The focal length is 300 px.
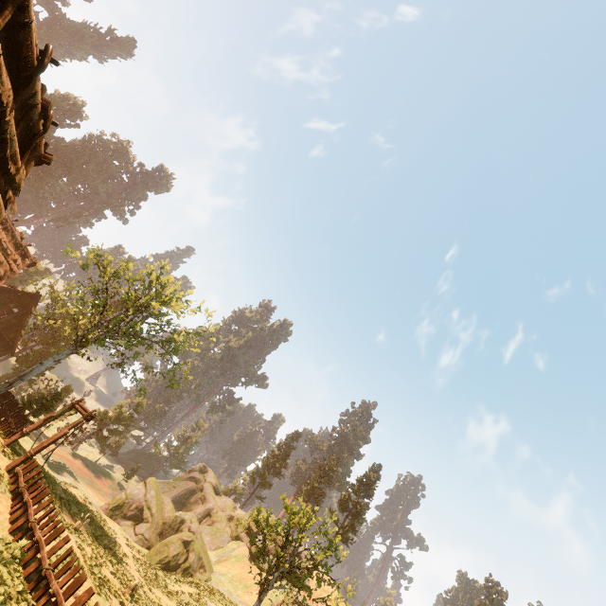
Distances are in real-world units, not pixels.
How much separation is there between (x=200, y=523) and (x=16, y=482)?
35002mm

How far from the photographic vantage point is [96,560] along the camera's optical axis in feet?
50.8

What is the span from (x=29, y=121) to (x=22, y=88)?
3.58 feet

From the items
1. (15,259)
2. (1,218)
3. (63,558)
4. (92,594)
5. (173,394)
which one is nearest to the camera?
(1,218)

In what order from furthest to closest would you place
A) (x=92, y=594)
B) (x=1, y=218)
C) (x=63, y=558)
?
(x=63, y=558) > (x=92, y=594) > (x=1, y=218)

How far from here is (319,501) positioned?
169 ft

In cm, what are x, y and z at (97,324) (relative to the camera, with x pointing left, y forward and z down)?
(1699, 2500, 176)

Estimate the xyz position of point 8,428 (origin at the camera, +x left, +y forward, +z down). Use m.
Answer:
(17.07, 17.53, 7.26)

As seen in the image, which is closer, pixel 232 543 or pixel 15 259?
pixel 15 259

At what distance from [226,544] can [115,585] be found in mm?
28106

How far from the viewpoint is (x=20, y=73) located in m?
6.15

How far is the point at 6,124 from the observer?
623 centimetres

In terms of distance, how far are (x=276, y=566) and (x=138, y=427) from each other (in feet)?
204

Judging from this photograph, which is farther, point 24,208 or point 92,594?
point 24,208

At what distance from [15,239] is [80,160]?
196ft

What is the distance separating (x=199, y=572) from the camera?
97.8 ft

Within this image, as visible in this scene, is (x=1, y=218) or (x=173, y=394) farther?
(x=173, y=394)

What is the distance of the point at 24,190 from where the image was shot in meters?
73.6

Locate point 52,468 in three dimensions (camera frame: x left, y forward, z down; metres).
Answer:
(25.82, 31.23, 17.03)

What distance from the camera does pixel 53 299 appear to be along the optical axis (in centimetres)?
3994

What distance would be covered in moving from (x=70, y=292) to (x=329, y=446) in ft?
202

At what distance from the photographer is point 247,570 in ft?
111

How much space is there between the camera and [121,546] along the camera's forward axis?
25.5m
